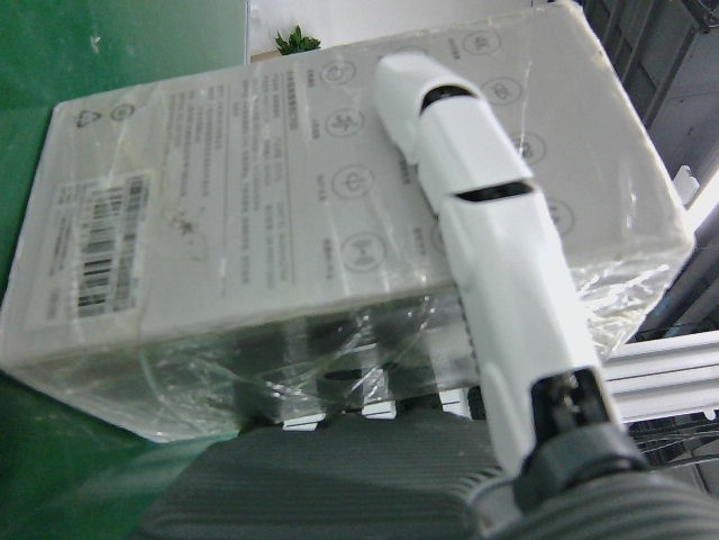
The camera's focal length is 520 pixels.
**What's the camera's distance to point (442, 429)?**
From the viewpoint of this photo, point (442, 429) is 5.2 in away.

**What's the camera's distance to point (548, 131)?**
From the viewpoint of this photo, point (548, 131) is 5.9 in away.

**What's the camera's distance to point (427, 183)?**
From the viewpoint of this photo, point (427, 183) is 5.0 in away.

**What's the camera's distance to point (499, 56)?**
From the viewpoint of this photo, point (499, 56) is 6.4 in away.

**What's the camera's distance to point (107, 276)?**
From the viewpoint of this photo, point (107, 276) is 5.9 in away.

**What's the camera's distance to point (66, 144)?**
From the viewpoint of this photo, point (66, 144) is 6.9 in away.

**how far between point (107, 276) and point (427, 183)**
The 3D distance between point (107, 276) and point (427, 183) comes to 3.7 in.

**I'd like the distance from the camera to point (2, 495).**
Point (2, 495) appears at a camera distance of 5.7 in.

